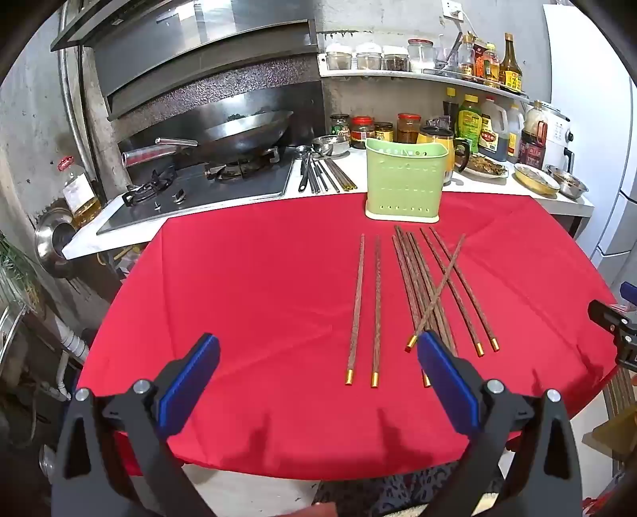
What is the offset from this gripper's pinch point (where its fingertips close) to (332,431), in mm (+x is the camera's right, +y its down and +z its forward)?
(14, 118, 61)

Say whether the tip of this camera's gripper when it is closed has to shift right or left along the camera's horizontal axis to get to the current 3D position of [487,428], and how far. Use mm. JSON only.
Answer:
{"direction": "right", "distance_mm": 46}

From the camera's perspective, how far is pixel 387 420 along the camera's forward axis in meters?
0.193

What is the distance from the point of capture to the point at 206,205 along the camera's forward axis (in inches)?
21.51

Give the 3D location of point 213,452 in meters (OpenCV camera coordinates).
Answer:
(-0.103, 0.183, 0.175)

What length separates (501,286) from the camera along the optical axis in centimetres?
28.6

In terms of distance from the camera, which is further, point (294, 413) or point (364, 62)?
point (364, 62)

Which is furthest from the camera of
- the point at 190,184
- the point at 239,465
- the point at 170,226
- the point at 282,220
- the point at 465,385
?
the point at 190,184

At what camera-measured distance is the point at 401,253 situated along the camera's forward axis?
359mm

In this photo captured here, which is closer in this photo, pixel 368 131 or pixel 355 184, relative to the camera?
pixel 355 184

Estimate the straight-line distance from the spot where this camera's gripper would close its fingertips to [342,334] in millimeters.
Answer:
149

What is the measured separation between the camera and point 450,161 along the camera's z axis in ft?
1.580

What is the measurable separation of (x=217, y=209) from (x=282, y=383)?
1.436ft

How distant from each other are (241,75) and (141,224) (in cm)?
60.2

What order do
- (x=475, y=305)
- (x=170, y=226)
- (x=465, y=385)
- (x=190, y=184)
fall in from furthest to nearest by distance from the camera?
(x=190, y=184) → (x=170, y=226) → (x=475, y=305) → (x=465, y=385)

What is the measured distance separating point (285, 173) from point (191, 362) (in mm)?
619

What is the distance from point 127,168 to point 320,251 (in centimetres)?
110.0

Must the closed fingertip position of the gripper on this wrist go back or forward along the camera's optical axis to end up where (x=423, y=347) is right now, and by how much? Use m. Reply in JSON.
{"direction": "back", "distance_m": 0.032}

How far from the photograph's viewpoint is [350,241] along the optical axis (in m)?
0.392

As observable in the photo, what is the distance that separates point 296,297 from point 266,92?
30.06 inches

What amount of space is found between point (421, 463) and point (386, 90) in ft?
3.170

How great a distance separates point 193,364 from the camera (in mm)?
80

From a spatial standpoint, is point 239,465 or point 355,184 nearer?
point 239,465

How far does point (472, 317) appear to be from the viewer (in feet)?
0.852

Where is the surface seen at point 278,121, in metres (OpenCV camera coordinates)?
(-0.100, -0.380, 0.549)

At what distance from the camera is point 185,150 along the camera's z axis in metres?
0.501

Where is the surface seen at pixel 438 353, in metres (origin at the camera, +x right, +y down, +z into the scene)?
(0.047, 0.033, 0.083)
